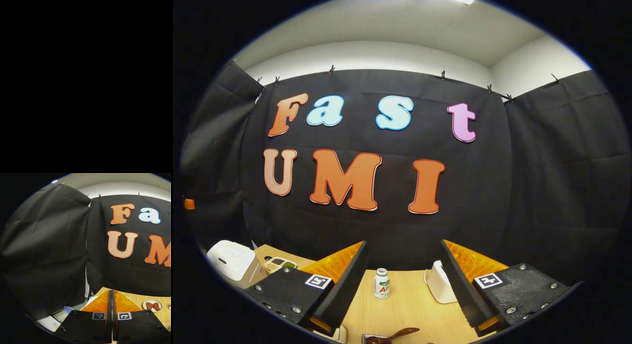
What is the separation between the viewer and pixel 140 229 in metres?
0.53

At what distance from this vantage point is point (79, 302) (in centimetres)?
110.8

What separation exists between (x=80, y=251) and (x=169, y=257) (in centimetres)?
95.9

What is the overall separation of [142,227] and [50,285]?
108.4 cm

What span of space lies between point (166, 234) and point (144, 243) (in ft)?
0.84

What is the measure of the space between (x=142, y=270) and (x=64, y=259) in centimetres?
78.3

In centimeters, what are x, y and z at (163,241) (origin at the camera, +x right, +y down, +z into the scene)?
(67.6, -19.3, 39.6)

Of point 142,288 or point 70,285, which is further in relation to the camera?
point 70,285

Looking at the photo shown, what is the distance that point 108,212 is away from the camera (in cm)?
71.8

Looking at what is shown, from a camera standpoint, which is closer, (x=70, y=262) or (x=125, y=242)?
(x=125, y=242)

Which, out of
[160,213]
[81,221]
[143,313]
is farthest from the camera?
[81,221]

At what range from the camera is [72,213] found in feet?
2.27

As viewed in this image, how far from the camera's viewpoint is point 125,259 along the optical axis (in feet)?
2.22

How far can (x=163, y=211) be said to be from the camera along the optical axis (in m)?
0.30

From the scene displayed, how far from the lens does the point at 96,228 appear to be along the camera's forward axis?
0.85 m

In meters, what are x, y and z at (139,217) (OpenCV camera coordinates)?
(0.489, -0.480, 0.509)

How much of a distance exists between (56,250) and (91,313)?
2.176 feet

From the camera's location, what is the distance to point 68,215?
665 mm

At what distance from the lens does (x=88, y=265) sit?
100.4 centimetres

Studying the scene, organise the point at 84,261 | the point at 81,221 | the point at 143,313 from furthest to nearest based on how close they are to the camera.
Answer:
the point at 84,261 → the point at 81,221 → the point at 143,313

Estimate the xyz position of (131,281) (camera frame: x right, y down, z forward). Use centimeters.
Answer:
(47.5, 28.8, 66.0)

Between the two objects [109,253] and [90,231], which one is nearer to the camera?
[109,253]

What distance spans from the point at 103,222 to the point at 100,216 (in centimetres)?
9.9
